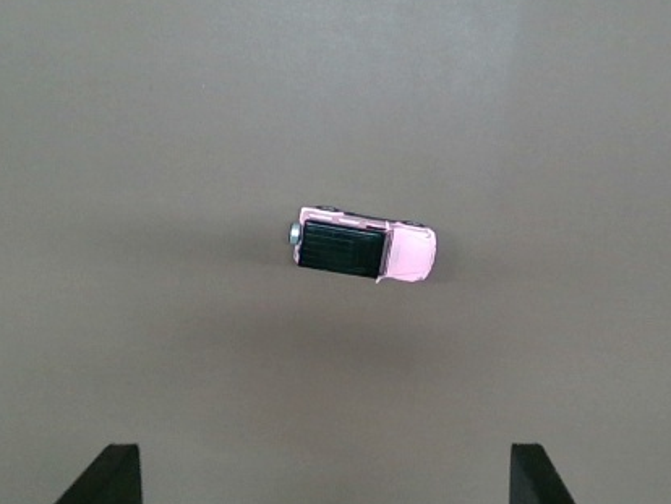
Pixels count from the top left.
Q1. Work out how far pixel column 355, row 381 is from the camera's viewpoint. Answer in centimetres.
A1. Roughly 62.1cm from the viewpoint.

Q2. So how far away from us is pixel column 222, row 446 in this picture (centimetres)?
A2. Pixel column 222, row 446 sits about 63.6cm away.

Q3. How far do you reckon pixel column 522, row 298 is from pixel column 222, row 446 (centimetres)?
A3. It comes to 32.8cm.

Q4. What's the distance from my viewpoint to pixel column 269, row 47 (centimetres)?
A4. Depth: 55.5cm.

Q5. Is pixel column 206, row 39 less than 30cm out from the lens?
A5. No.

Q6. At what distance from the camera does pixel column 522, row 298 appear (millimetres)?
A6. Estimated at 599mm.

